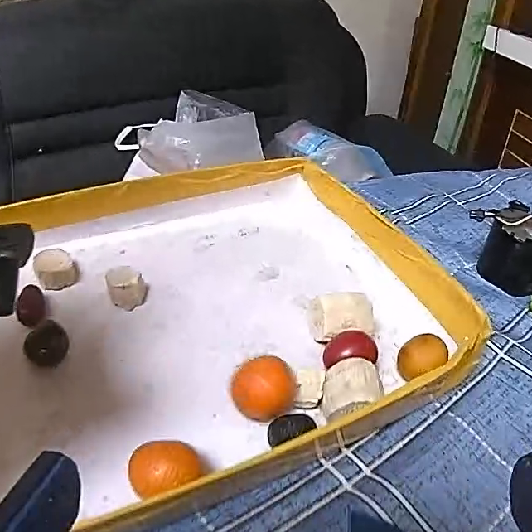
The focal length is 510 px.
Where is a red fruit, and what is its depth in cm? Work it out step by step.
Pixel: (349, 350)
Edge pixels: (323, 351), (376, 345)
Span in the image = √((376 - 323)² + (351 - 345)²) = 53 px
Real span ≈ 3.1 cm
Distance from the camera = focal length · real span / span in the image = 510 · 3.1 / 53 = 29.8 cm
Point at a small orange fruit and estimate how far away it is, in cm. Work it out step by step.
Pixel: (423, 355)
Edge pixels: (397, 366), (445, 343)
Span in the image = √((445 - 397)² + (366 - 343)²) = 53 px
Real span ≈ 3.3 cm
Distance from the camera = focal length · real span / span in the image = 510 · 3.3 / 53 = 31.8 cm
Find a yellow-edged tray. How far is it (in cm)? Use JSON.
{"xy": [465, 312], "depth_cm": 32.2}
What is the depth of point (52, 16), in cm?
79.1
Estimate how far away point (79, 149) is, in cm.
89.2
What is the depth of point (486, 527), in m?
0.242
